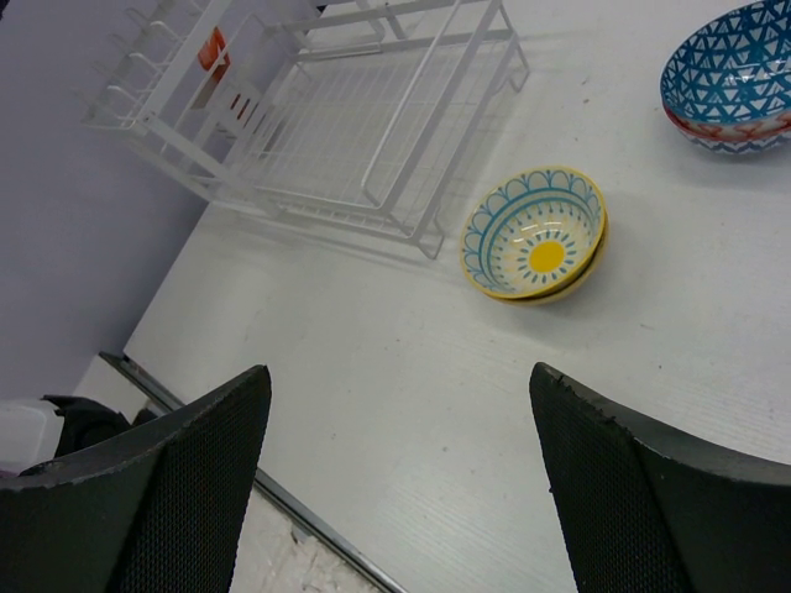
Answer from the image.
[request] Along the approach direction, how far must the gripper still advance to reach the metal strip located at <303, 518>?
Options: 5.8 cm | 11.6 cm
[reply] 5.8 cm
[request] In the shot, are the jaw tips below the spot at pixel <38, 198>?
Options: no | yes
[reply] yes
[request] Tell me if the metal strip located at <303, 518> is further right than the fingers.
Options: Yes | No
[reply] No
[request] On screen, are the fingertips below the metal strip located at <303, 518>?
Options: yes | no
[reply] no
